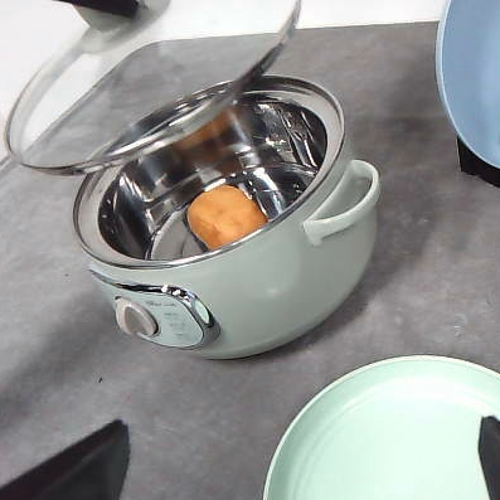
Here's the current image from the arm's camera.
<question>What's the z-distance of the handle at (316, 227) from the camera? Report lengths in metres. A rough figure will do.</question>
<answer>Somewhere near 0.40 m.</answer>
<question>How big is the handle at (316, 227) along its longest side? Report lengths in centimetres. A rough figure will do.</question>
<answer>That's around 7 cm.</answer>
